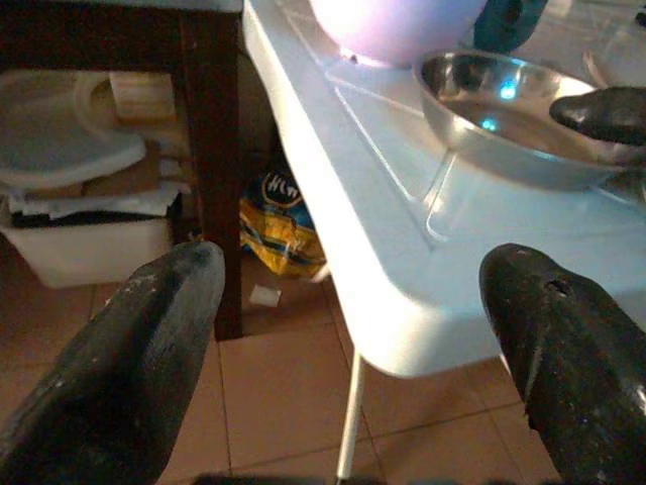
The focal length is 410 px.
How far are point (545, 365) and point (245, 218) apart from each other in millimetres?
876

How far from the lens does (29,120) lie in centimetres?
86.9

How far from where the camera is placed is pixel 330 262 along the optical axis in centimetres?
23.2

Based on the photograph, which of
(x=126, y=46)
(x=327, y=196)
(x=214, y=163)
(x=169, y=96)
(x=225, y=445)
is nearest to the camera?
(x=327, y=196)

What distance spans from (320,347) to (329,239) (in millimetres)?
732

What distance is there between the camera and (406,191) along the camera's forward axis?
21.1 cm

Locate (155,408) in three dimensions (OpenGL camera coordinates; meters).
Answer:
(-0.028, -0.027, -0.066)

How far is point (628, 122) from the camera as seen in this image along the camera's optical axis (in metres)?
0.218

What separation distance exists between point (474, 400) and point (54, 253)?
3.115 ft

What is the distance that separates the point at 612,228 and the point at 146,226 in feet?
2.721

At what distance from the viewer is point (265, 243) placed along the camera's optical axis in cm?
89.9

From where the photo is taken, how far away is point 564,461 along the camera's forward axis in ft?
0.221

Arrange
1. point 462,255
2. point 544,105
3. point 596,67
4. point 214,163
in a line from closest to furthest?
point 462,255, point 544,105, point 596,67, point 214,163

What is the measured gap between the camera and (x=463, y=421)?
2.817 ft

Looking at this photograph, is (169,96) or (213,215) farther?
(169,96)

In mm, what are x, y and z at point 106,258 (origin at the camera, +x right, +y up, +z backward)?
(-484, -36, -888)

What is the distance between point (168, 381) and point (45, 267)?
3.241ft

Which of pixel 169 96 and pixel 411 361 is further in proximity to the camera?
pixel 169 96

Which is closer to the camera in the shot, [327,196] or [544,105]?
[327,196]

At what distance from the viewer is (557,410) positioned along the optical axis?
0.069 meters

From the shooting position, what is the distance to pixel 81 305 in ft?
2.988

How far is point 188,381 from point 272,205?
0.857 meters

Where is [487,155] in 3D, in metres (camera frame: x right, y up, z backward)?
(0.087, 0.048, -0.225)
